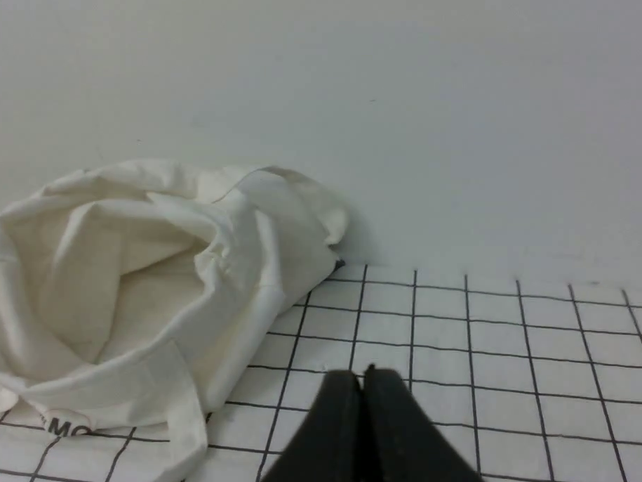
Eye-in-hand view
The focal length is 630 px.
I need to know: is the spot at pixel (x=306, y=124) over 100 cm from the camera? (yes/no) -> no
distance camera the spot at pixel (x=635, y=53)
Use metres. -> 0.445 m
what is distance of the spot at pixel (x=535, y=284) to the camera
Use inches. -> 22.2 in
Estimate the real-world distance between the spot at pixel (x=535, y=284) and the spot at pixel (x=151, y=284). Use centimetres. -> 33.4 cm
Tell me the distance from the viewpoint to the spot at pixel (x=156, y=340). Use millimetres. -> 413 mm
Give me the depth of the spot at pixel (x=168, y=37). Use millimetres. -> 491 mm
